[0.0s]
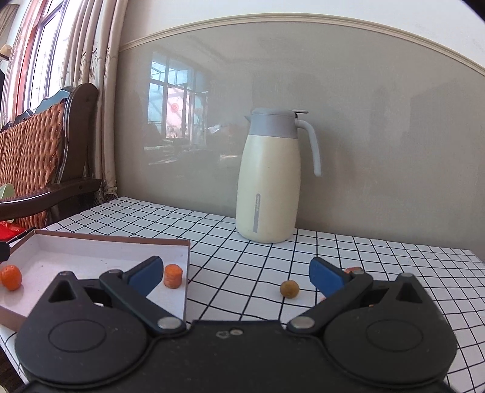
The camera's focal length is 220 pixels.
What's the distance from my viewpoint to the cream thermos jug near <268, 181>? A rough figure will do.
about 43 centimetres
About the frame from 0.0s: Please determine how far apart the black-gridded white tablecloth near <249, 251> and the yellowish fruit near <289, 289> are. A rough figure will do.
about 15 centimetres
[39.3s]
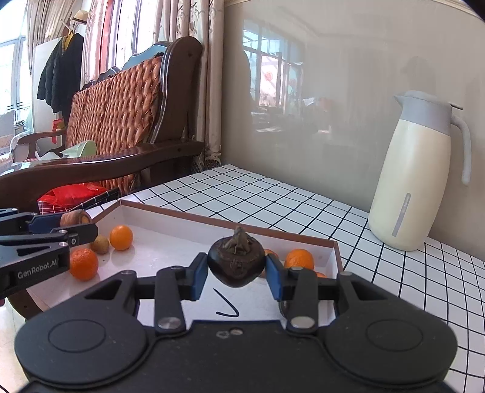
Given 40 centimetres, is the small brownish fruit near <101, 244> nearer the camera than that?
yep
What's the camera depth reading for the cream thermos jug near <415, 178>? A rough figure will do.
about 27 centimetres
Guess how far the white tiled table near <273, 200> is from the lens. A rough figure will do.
about 48 centimetres
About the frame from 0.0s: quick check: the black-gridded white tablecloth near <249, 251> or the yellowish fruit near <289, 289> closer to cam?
the yellowish fruit
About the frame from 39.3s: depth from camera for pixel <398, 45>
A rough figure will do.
about 29 centimetres
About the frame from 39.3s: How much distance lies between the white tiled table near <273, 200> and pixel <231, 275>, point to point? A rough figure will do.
about 36 centimetres
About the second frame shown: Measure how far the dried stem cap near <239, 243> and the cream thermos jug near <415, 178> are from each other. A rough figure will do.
about 32 centimetres
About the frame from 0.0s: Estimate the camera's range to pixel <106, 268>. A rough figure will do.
about 32 centimetres
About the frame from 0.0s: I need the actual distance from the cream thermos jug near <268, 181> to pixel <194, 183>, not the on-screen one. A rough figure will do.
about 28 centimetres
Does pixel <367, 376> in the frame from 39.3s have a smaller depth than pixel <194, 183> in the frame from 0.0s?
yep
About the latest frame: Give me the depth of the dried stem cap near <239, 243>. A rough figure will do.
about 14 centimetres
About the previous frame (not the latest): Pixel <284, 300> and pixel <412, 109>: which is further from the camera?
pixel <412, 109>
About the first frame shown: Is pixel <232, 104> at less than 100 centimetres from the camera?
yep
